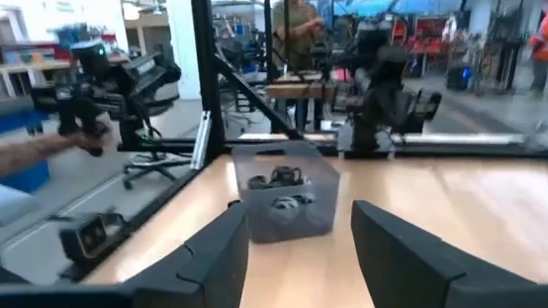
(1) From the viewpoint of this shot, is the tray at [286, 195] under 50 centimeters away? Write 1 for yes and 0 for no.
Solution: 1
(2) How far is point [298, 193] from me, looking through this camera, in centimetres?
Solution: 42.1 centimeters
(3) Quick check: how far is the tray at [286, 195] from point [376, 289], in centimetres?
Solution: 33.0 centimeters
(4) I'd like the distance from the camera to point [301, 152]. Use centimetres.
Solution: 57.3 centimeters
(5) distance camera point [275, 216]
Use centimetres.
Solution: 42.1 centimeters
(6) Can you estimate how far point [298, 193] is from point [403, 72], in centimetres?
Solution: 30.2 centimeters
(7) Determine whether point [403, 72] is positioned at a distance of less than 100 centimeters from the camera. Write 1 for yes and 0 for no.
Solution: 1
